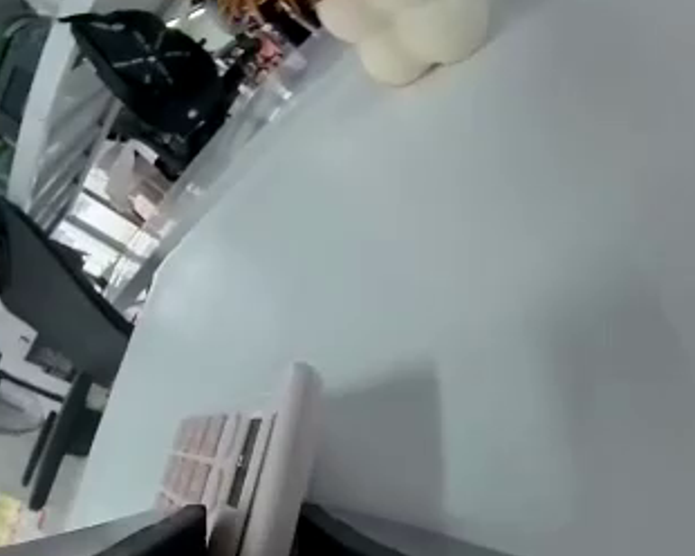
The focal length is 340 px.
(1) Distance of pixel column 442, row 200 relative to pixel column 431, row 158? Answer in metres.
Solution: 0.034 m
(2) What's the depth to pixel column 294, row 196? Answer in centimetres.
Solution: 26.8 cm or so.
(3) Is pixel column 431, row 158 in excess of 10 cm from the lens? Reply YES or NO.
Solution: YES.
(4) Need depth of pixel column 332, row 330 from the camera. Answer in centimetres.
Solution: Maybe 15.2 cm.
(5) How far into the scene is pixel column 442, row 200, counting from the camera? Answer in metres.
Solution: Looks like 0.153 m.
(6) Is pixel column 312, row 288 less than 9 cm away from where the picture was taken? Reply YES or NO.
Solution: NO.
